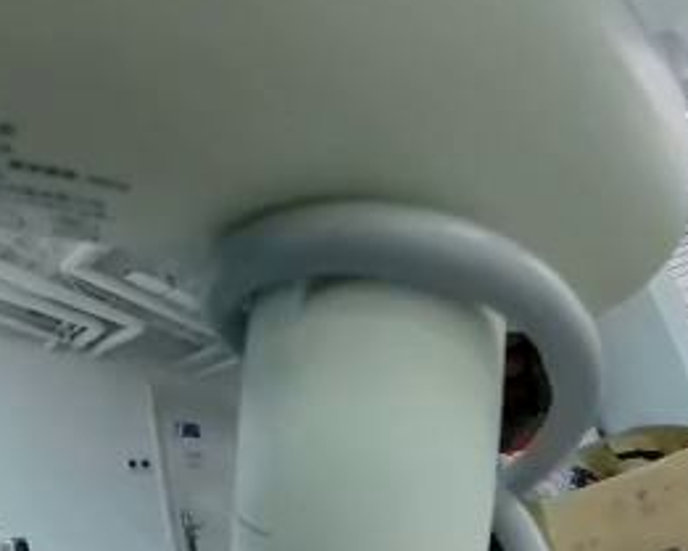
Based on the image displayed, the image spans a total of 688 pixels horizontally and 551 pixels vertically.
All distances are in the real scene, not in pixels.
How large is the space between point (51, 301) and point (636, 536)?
263.9 cm

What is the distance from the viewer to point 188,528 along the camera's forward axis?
89.91 inches

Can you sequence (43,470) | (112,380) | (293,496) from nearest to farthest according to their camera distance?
(293,496)
(43,470)
(112,380)

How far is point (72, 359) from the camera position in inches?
86.10

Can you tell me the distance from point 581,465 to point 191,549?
8.385ft

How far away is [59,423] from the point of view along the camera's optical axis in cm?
188.5

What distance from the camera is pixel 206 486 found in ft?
8.63

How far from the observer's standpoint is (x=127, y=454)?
2.20 m

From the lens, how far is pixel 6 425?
5.230 feet

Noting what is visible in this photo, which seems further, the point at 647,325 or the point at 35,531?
the point at 35,531

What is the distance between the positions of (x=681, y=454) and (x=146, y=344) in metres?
3.09

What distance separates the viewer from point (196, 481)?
8.487 ft

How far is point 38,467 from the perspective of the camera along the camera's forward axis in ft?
5.32

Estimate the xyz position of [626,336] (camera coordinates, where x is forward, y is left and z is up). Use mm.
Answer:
(1264, -1021, -166)

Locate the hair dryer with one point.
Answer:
(328, 499)

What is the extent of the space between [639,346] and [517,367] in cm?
142.3

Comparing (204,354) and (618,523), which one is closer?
(618,523)

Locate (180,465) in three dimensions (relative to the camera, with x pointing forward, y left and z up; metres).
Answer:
(2.549, 1.222, -1.336)
